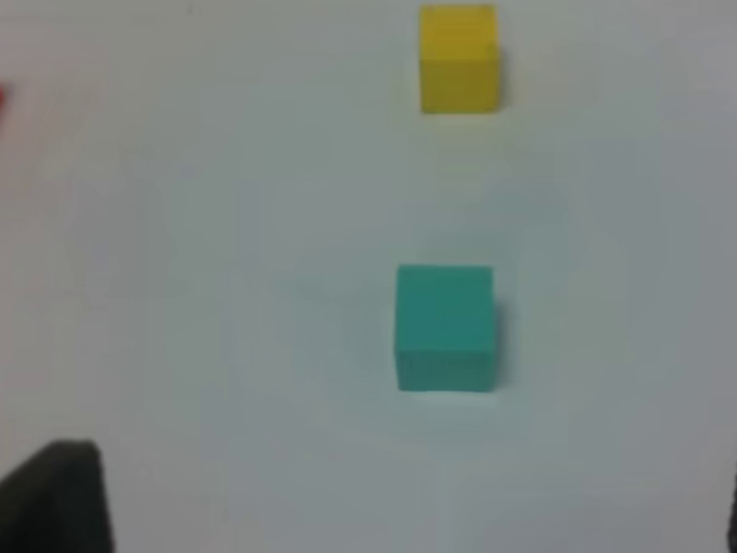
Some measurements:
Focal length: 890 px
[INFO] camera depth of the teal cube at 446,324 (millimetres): 360
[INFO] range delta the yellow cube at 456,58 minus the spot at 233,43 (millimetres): -71
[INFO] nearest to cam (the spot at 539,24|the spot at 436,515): spot at 436,515
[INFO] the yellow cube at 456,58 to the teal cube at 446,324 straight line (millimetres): 152
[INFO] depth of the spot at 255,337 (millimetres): 402
